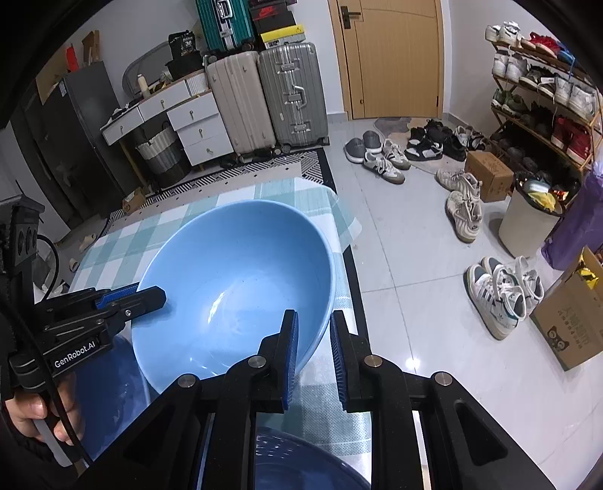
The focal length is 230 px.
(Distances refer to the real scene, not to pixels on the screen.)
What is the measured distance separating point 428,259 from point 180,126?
186.5 centimetres

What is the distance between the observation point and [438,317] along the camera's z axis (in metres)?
0.727

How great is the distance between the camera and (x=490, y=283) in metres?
0.652

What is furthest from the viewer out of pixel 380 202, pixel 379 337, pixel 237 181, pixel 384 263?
pixel 237 181

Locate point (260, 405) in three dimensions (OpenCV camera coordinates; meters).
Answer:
(-0.018, 0.051, 0.068)

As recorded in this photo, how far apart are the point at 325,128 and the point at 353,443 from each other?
1791 millimetres

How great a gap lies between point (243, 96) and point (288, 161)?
0.600 metres

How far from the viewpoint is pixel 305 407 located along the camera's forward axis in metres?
0.203

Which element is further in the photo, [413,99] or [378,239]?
[413,99]

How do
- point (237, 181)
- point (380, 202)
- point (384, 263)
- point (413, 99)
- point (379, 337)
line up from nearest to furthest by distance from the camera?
point (379, 337) < point (384, 263) < point (380, 202) < point (237, 181) < point (413, 99)

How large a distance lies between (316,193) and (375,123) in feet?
6.249

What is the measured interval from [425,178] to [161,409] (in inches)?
57.93

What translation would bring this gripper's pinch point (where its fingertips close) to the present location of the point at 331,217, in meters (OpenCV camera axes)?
(0.029, -0.104, 0.237)

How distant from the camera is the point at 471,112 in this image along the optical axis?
4.802ft

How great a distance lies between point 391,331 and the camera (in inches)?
28.90

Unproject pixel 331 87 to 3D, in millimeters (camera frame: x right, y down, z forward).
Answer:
(179, -1633, 1732)

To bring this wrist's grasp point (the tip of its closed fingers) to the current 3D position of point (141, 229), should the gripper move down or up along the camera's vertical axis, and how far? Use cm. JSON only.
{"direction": "up", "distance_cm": 11.3}

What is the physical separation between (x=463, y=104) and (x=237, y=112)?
2.122 m

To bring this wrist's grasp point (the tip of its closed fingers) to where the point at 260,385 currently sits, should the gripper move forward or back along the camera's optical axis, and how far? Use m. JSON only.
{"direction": "back", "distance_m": 0.055}

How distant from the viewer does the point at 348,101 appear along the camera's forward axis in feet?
6.114

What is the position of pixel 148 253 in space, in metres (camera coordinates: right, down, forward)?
(-0.343, -0.013, 0.394)

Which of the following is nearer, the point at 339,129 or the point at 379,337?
the point at 379,337

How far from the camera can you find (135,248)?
417mm

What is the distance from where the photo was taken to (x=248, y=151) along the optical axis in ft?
5.336

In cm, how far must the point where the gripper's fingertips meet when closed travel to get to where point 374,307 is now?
72.0

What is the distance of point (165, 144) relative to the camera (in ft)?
4.766

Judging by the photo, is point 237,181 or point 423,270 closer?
point 423,270
